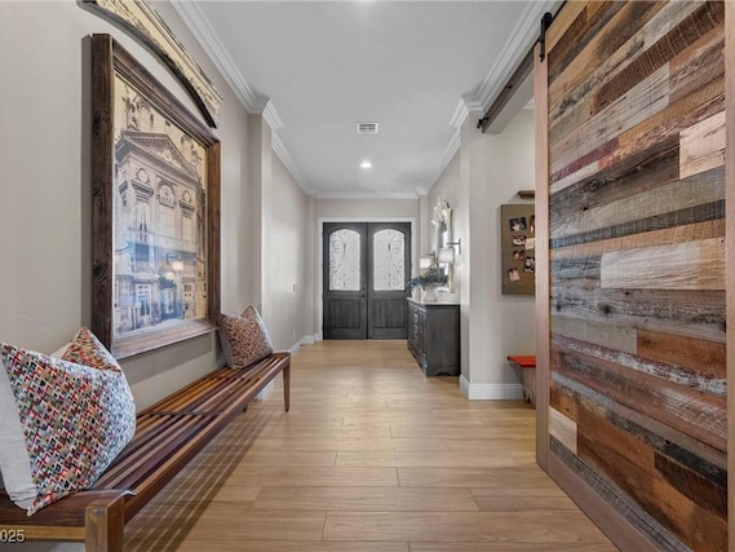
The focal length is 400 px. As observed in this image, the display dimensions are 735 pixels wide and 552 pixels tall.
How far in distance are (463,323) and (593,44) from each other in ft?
8.83

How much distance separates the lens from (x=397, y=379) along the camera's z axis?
14.5 feet

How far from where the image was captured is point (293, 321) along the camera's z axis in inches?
244

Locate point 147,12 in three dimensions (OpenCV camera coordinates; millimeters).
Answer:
(-1096, -1316, 1968)

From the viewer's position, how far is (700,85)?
122cm

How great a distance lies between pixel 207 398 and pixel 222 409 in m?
0.21

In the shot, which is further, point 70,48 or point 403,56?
point 403,56

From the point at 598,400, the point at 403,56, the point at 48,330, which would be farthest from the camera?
the point at 403,56

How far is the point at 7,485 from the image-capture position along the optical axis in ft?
3.55

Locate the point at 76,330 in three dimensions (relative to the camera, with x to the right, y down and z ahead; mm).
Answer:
(-1153, 215, 1564)

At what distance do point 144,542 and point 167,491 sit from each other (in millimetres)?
405

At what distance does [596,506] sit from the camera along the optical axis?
1.72 m

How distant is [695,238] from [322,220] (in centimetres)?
660

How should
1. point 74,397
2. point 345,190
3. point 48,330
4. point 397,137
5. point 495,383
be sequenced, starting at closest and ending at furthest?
1. point 74,397
2. point 48,330
3. point 495,383
4. point 397,137
5. point 345,190

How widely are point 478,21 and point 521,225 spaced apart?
69.0 inches

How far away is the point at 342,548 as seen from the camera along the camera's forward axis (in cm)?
159

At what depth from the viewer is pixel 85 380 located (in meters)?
1.22

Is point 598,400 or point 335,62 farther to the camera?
point 335,62

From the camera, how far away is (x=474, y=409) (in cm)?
334

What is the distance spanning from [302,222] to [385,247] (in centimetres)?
169

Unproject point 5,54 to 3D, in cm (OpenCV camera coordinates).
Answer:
(-116, -71, 126)

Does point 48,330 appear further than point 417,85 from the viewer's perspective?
No

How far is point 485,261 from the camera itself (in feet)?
12.1
